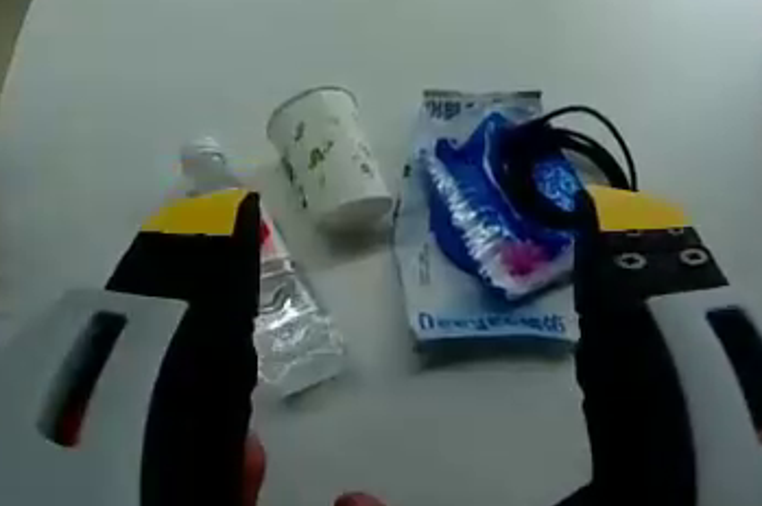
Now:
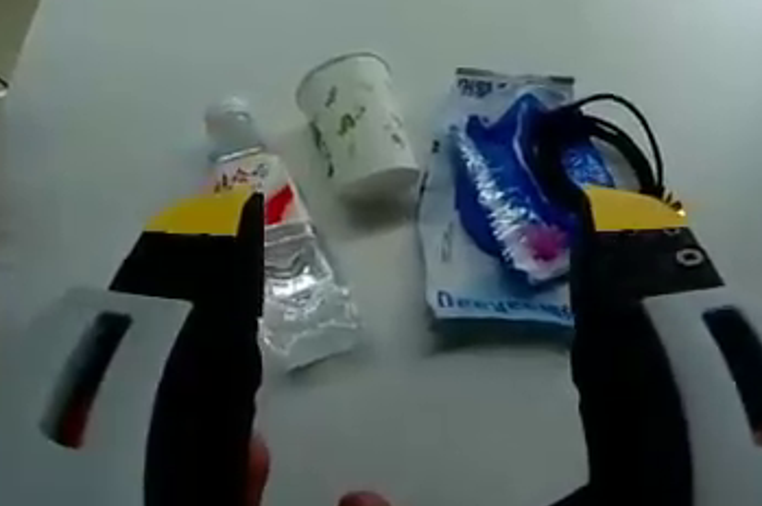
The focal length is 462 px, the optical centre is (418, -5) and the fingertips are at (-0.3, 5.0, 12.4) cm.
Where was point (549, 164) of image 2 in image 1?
[520, 180]
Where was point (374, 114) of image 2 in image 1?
[342, 146]
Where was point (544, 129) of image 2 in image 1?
[513, 146]
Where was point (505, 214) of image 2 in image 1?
[479, 234]
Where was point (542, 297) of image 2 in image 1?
[522, 311]
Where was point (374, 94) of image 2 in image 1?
[341, 127]
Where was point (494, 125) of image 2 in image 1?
[463, 146]
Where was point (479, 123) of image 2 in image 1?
[448, 145]
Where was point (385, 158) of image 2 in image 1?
[355, 188]
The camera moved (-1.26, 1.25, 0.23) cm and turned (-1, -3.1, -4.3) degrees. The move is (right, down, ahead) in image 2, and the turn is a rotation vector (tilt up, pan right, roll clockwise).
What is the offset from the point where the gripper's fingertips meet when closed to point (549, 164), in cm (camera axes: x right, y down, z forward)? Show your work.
In image 1: (520, 180)
Lens distortion: too large to triangulate
Depth by eye ≈ 28.1 cm
Right of the camera ≈ 8.6 cm
Down from the camera ≈ 11.2 cm
From the fingertips = (right, down, depth) - fingertips = (8.6, 11.2, 28.1) - (-0.3, 5.0, 12.4) = (8.9, 6.2, 15.7) cm
Is that point where the fingertips would close? no
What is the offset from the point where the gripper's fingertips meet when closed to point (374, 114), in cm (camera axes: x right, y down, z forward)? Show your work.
In image 1: (342, 146)
Lens distortion: too large to triangulate
Depth by eye ≈ 26.3 cm
Right of the camera ≈ -2.6 cm
Down from the camera ≈ 7.0 cm
From the fingertips = (right, down, depth) - fingertips = (-2.6, 7.0, 26.3) - (-0.3, 5.0, 12.4) = (-2.3, 2.0, 13.9) cm
Is that point where the fingertips would close? no
